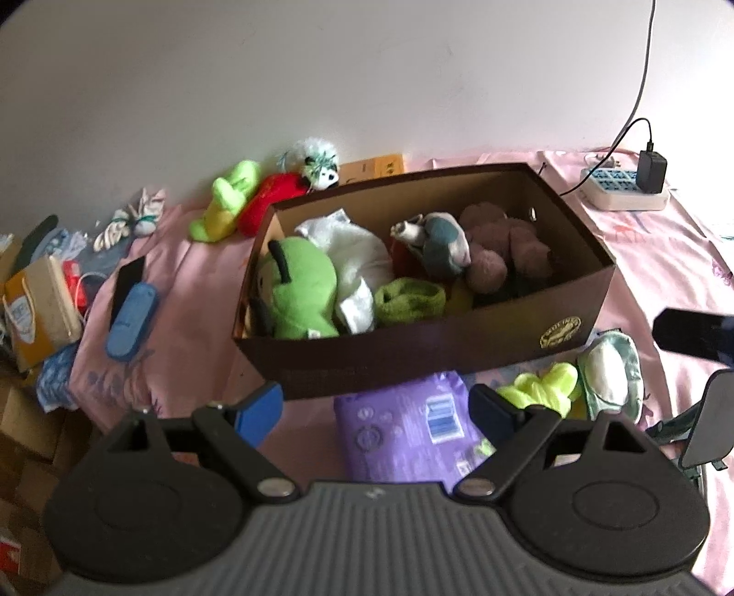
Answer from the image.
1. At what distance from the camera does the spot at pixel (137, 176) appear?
It's 24.2 in away.
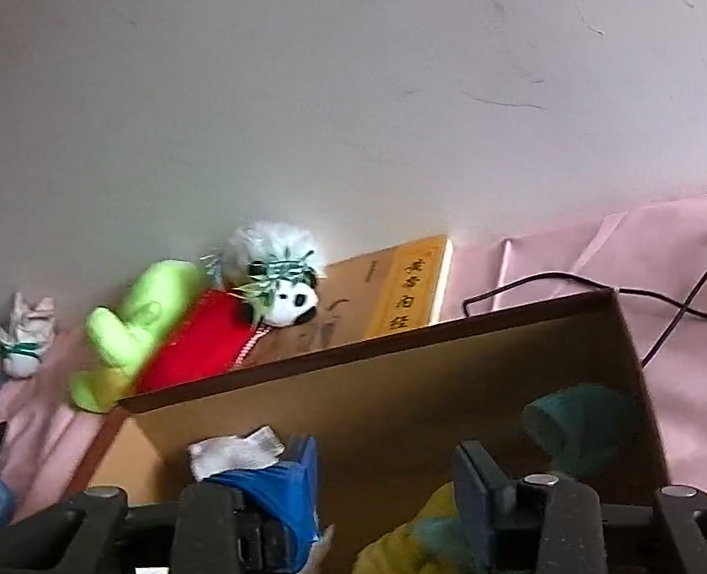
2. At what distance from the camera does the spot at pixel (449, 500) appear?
It's 12.1 in away.
